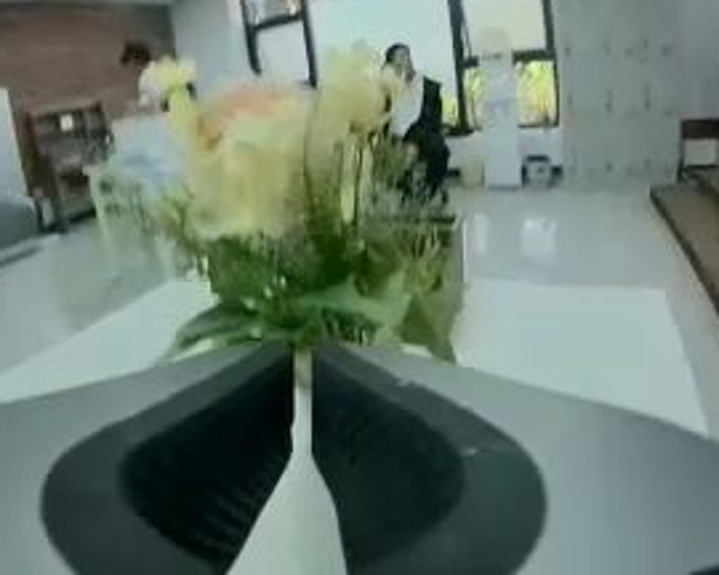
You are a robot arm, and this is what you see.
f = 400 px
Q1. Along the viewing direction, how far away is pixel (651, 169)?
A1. ~2.67 meters

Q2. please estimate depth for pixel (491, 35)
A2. ~2.73 meters

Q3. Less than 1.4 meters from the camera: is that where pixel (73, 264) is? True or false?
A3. false

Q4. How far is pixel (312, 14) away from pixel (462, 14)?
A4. ~1.69 meters

